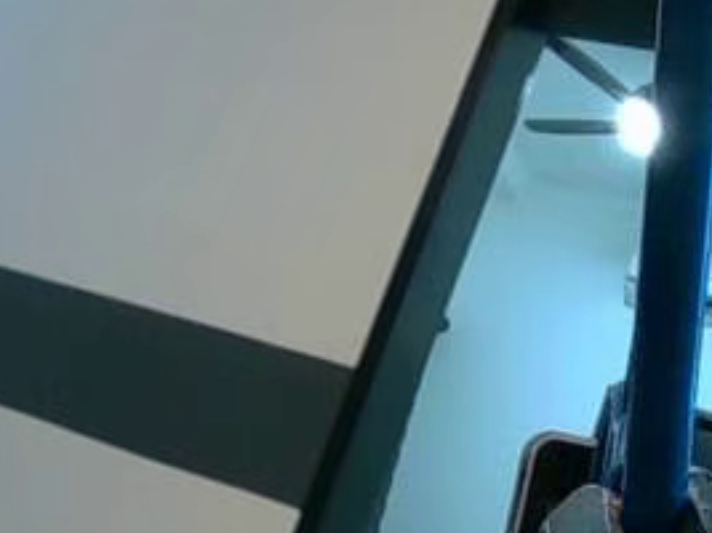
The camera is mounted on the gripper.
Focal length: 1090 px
- camera proximity the point at (678, 513) vs the point at (382, 374): The point at (678, 513)
- camera range to the point at (686, 302): 8.5 centimeters
- the point at (460, 195) camera depth: 150.0 centimeters
- camera range to the point at (708, 161): 8.2 centimeters
- the point at (420, 334) camera distance: 151.5 centimeters
- 3D dist the point at (686, 302) to the point at (460, 195): 142.3 centimeters
